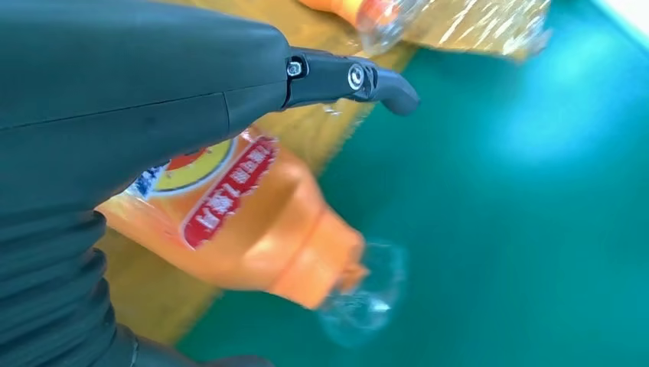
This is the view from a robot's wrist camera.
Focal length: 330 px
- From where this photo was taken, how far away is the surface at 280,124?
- 10.1 inches.
